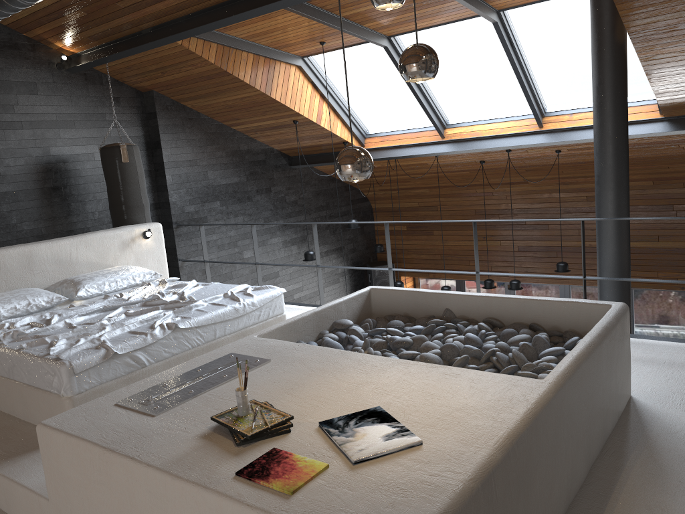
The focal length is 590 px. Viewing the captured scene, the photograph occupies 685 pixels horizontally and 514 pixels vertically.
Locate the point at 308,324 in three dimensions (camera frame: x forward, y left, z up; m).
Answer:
(3.94, 0.22, -0.45)

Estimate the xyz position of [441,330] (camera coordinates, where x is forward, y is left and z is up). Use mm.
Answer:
(3817, -639, -483)

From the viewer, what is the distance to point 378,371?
2.77 m

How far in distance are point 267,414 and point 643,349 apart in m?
3.15

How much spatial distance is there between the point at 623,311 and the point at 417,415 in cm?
174

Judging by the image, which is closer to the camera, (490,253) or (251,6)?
(251,6)

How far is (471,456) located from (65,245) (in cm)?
441

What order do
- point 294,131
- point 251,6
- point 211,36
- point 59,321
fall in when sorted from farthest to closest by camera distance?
1. point 294,131
2. point 211,36
3. point 251,6
4. point 59,321

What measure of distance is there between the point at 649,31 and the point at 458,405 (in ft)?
13.1

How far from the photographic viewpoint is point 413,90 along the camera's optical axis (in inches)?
286

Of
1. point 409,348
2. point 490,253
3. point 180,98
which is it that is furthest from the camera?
point 490,253

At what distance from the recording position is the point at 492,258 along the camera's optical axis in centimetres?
1016

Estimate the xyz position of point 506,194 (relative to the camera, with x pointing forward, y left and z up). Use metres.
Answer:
(9.68, -2.67, 1.00)

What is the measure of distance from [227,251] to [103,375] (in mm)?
5161

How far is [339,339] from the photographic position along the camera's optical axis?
3.97 m

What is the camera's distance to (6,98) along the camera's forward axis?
6.20 m

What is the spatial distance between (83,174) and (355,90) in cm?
359

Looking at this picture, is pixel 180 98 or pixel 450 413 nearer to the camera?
pixel 450 413

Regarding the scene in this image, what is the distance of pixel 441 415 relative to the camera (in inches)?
88.8

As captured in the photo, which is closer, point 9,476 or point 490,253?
point 9,476

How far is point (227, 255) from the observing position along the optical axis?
848 centimetres

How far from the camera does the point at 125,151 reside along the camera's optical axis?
21.1 ft

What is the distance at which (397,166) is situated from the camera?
9341 millimetres
